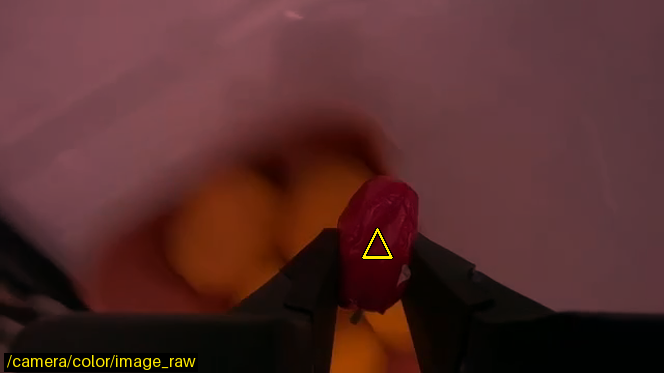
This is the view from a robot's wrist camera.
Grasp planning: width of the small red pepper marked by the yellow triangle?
I'd put it at 0.7 inches.
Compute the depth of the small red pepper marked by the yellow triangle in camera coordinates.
I'd estimate 3.4 inches.
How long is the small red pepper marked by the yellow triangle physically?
My estimate is 1.5 inches.
